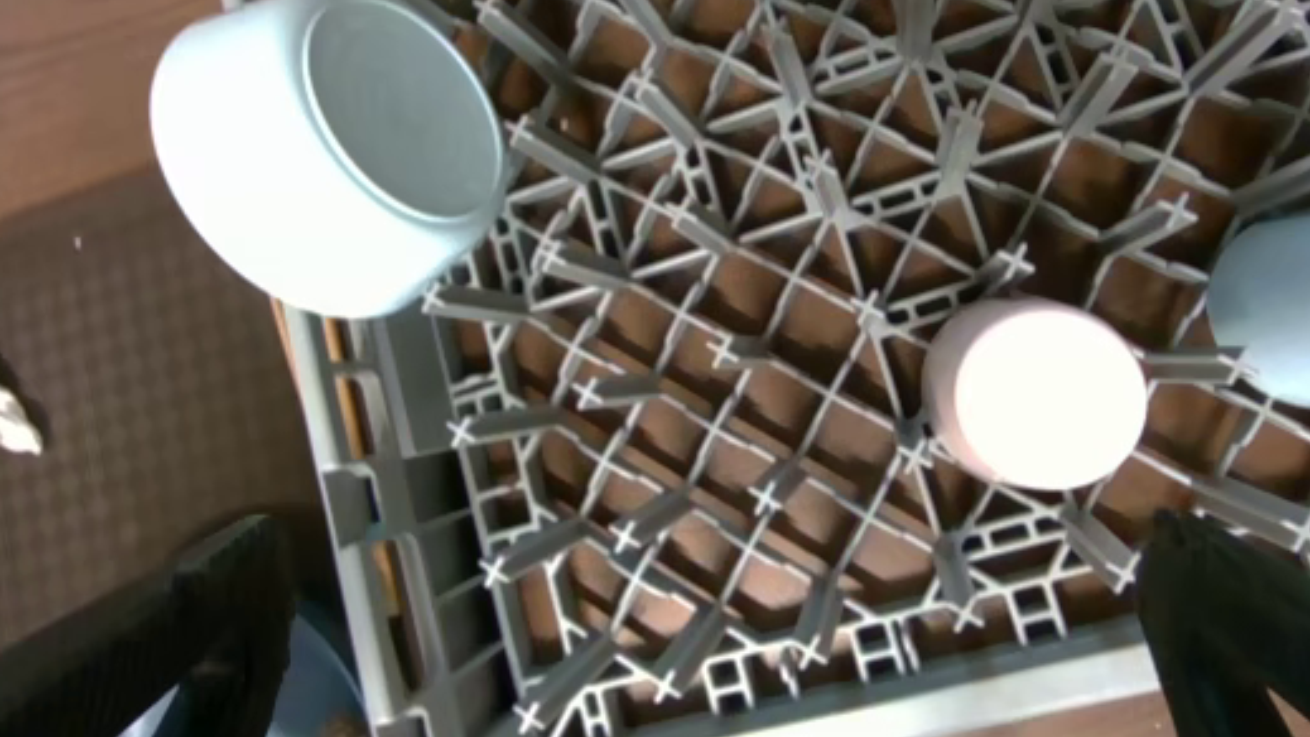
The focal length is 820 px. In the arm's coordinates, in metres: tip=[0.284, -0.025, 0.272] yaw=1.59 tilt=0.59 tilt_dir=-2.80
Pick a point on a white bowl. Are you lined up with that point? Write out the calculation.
White bowl: pixel (321, 112)
Going straight down, the gripper lands at: (855, 440)
Error right in the image ≈ -0.146 m
Error up in the image ≈ 0.104 m
Image right, in the arm's axes = (cos(yaw), sin(yaw)) = (cos(1.59), sin(1.59)) = (-0.019, 1.000)
Image up, in the arm's axes = (-sin(yaw), cos(yaw)) = (-1.000, -0.019)
Move = error right * image right + error up * image up = -0.146 * (-0.019, 1.000) + 0.104 * (-1.000, -0.019) = (-0.101, -0.148) m
Goal = tip + move = (0.284, -0.025) + (-0.101, -0.148) = (0.183, -0.173) m
Distance to move = sqrt((-0.101)^2 + (-0.148)^2) = 0.179 m
Lined up (within 0.02 m)? 0.179 >= 0.02, so no
